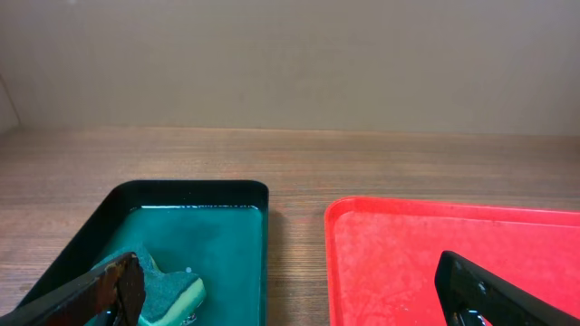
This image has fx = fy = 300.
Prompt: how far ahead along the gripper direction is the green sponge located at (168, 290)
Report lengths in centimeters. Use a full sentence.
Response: The green sponge located at (168, 290) lies ahead of the gripper tips, along the gripper axis, by 10 cm.

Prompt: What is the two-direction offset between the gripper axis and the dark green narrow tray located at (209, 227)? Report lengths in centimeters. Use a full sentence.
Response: To line the gripper up with the dark green narrow tray located at (209, 227) in its own frame, it should move 9 cm to the left and 15 cm down.

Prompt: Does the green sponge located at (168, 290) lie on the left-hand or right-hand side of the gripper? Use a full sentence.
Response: Relative to my fingers, the green sponge located at (168, 290) is on my left.

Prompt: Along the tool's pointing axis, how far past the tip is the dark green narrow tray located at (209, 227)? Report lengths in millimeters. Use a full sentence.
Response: Projected onto the approach axis, the distance from the fingertips to the dark green narrow tray located at (209, 227) comes to 206 mm.

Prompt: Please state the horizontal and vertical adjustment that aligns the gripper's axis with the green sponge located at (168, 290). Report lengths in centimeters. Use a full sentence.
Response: The in-plane displacement from the gripper axis to the green sponge located at (168, 290) amounts to 10 cm to the left and 12 cm down.

